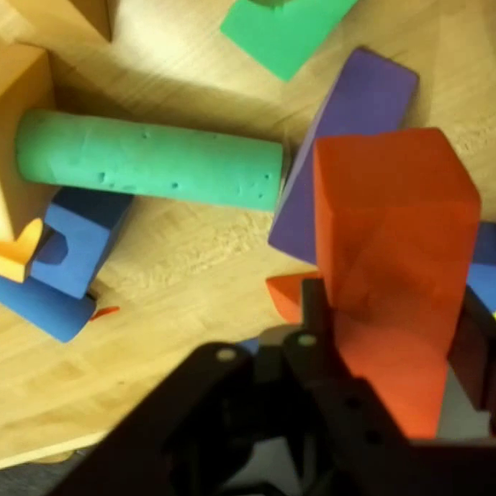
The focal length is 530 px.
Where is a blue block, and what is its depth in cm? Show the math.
Location: (86, 211)
Endpoints: (45, 222), (110, 249)
Apparent size = sqrt((110 - 45)^2 + (249 - 222)^2) = 70 px
True size: about 4.0 cm
Distance = focal length * true size / apparent size = 530 * 4.0 / 70 = 30.3 cm
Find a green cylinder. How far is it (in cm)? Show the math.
Location: (83, 152)
Endpoints: (16, 143), (280, 177)
Apparent size = sqrt((280 - 16)^2 + (177 - 143)^2) = 266 px
True size: about 12.8 cm
Distance = focal length * true size / apparent size = 530 * 12.8 / 266 = 25.5 cm
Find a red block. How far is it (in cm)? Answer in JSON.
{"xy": [397, 195], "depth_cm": 12.5}
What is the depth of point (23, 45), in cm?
27.2
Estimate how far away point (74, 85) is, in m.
0.287
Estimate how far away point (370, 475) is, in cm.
7.6
